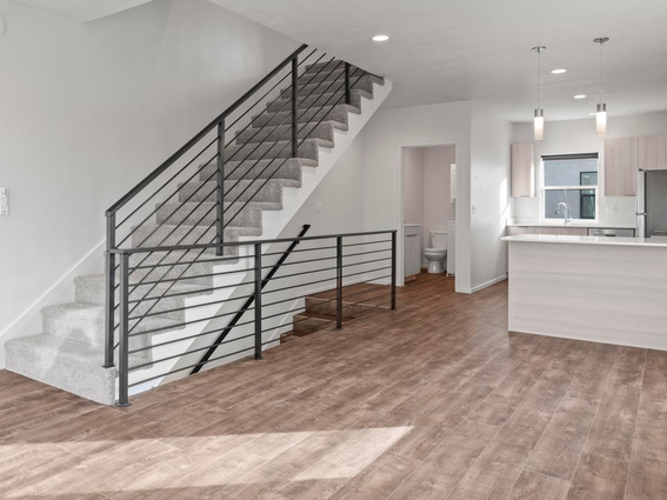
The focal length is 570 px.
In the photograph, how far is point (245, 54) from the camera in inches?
246

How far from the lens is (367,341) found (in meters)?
5.02

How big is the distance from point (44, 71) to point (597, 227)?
8.28 metres

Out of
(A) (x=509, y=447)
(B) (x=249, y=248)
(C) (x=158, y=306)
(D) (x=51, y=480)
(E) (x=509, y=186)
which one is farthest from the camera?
(E) (x=509, y=186)

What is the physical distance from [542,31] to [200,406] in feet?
13.0

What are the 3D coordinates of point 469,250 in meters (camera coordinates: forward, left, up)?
(8.02, -1.82, 0.02)

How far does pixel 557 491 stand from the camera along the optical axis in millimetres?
2487

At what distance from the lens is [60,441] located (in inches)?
110

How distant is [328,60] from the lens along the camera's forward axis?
23.9 ft

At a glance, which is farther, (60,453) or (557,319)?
(557,319)

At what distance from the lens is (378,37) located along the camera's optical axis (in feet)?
16.1

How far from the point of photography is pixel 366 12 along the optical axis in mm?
4275

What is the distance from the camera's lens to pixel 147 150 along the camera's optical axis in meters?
4.97

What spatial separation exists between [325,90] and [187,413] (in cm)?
433

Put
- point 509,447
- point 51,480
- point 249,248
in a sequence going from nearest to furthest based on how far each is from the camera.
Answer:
point 51,480 → point 509,447 → point 249,248

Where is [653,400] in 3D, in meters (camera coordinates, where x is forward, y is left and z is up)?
(3.71, -1.91, -0.90)

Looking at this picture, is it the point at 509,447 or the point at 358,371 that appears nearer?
the point at 509,447

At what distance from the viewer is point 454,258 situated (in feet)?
27.3

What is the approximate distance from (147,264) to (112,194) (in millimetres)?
709

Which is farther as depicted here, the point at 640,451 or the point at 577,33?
the point at 577,33

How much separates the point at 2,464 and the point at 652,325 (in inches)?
188

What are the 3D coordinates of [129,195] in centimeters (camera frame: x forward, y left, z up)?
(357, 131, 35)

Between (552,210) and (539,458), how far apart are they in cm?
788
